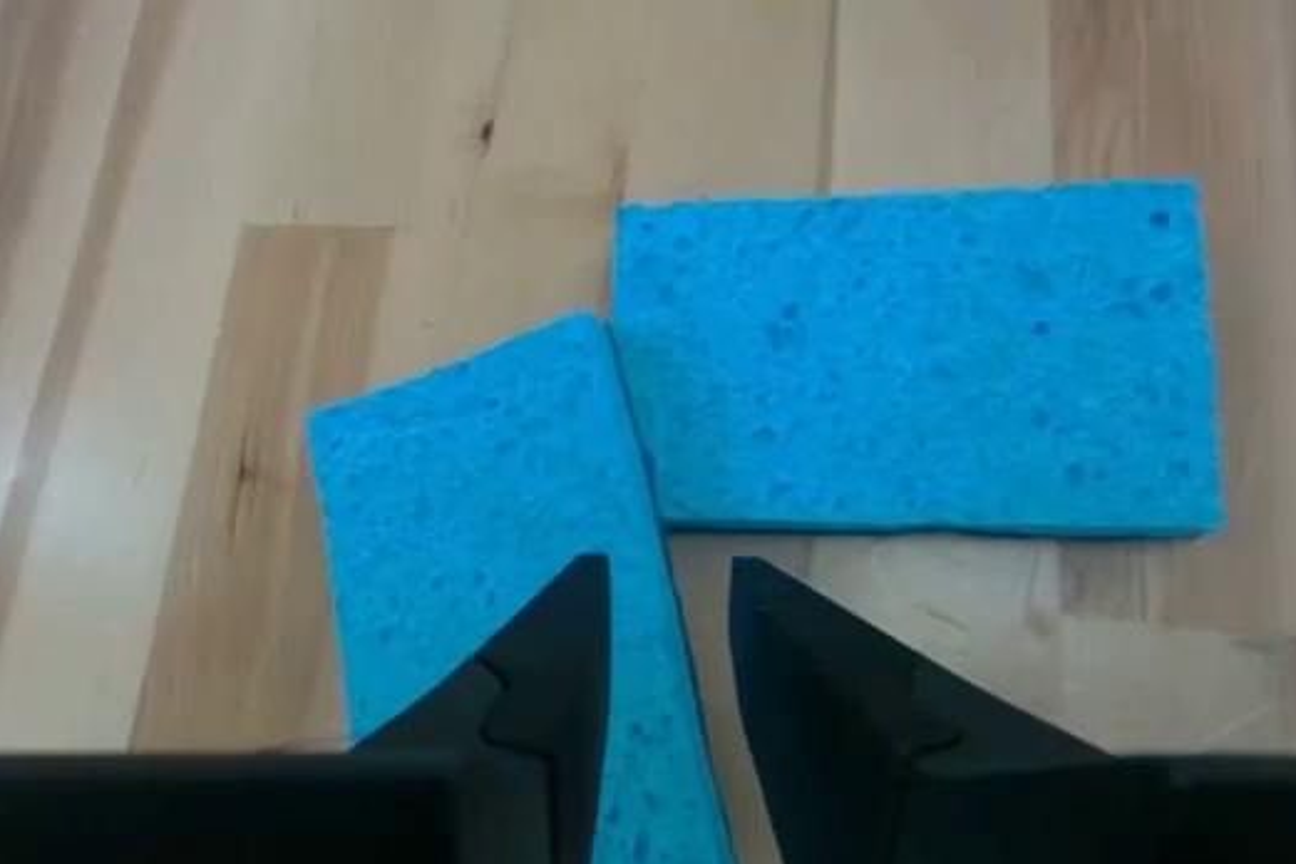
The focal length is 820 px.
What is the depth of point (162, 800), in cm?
3.7
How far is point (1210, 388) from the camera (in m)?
0.136
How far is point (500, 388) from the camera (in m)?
0.152
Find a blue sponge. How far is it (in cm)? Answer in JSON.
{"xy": [917, 361], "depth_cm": 14.4}
